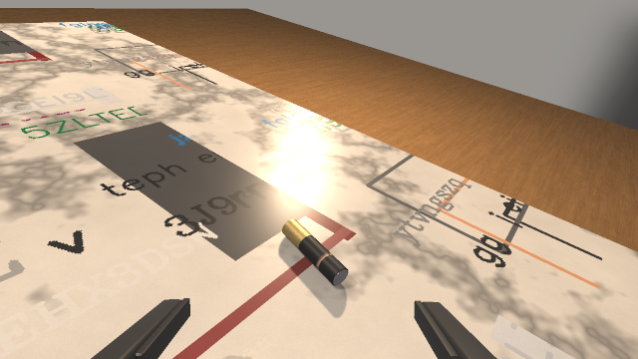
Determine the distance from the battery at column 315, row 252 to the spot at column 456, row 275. about 0.080 meters
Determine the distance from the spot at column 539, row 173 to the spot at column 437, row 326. about 2.659 meters
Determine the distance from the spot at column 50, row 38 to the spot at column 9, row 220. about 0.353 meters
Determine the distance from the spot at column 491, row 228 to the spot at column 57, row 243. about 0.250 meters
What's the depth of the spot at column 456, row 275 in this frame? about 0.213 meters
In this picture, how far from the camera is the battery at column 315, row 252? about 0.196 meters
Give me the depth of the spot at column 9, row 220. about 0.192 meters
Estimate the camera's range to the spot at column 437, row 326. about 0.114 meters
